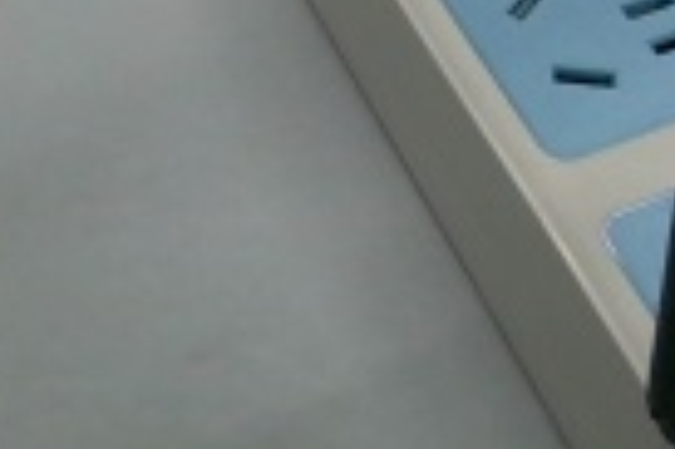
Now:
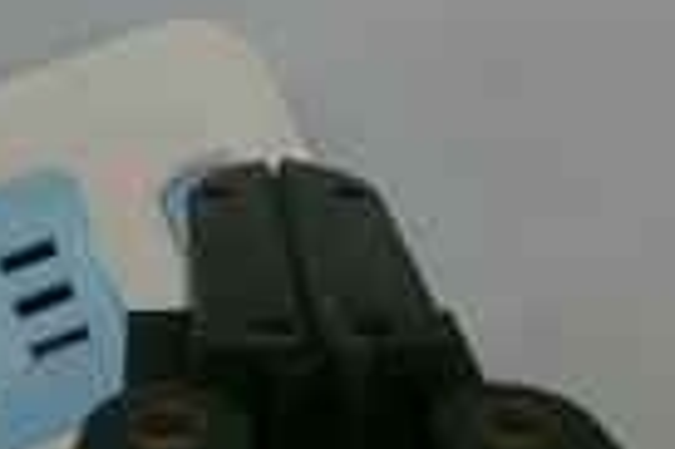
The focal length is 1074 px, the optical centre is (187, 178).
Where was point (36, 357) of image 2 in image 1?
out of view
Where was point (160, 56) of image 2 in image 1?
out of view
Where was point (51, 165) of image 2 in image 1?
out of view
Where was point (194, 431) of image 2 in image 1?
on the gripper
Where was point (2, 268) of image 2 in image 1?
out of view
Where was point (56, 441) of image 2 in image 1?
out of view
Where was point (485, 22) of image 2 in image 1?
out of view
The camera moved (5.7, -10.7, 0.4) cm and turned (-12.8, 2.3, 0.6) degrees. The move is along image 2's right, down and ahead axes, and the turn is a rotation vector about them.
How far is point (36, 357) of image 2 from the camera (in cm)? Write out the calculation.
Same point in image 1: out of view, so can't triangulate
Depth by eye ≈ 13.9 cm
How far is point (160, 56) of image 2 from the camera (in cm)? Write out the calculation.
Same point in image 1: out of view, so can't triangulate
Depth by eye ≈ 15.3 cm
